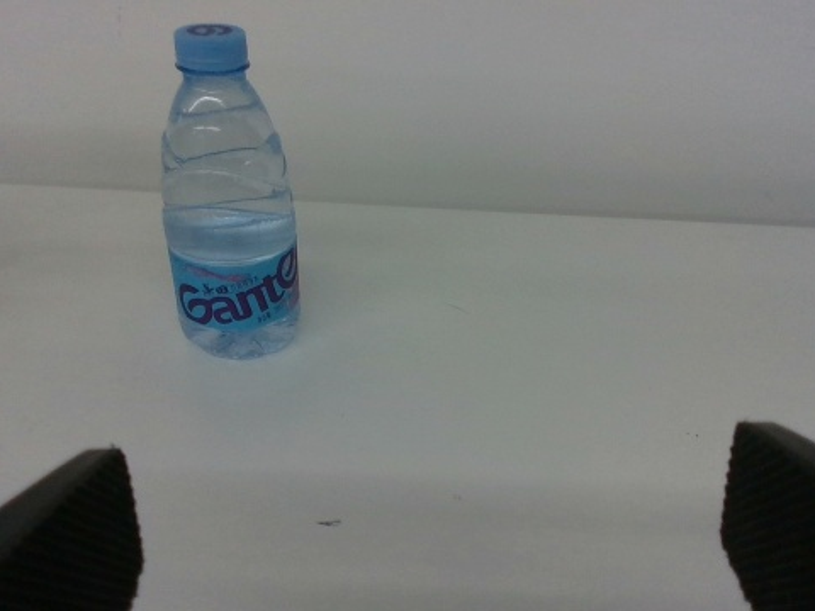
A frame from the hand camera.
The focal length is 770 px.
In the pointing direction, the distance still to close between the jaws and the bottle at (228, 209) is 26 centimetres.
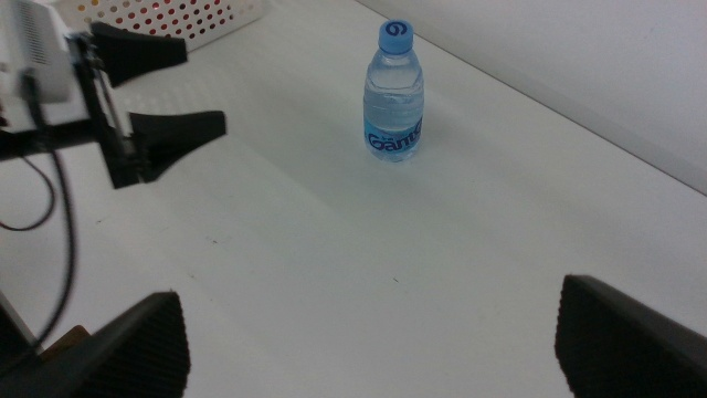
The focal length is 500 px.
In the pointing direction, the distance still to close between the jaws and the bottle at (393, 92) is 41 centimetres.
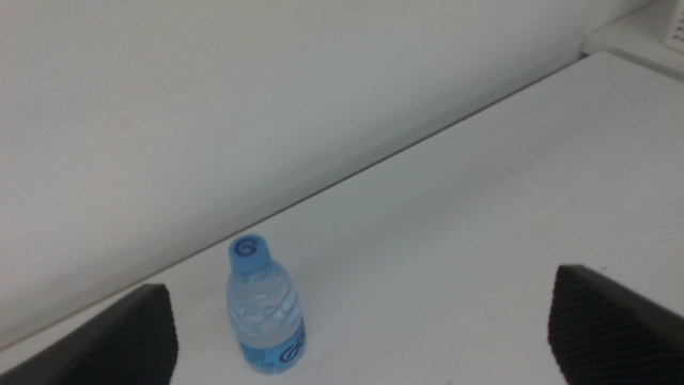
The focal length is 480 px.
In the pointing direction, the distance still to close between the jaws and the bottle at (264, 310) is 26 centimetres.
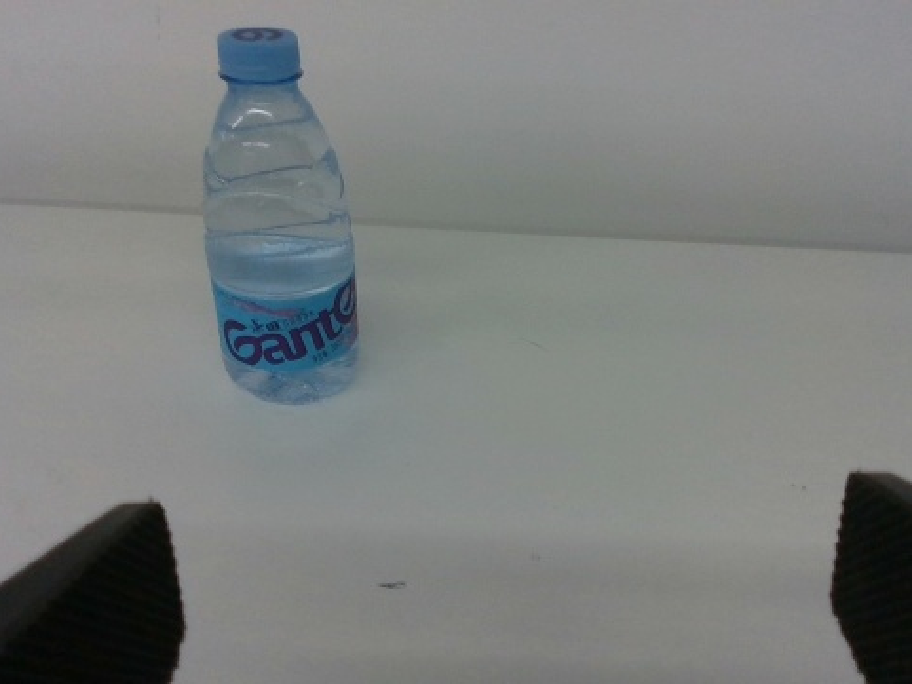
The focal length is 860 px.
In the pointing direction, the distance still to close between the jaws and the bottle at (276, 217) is 26 centimetres.
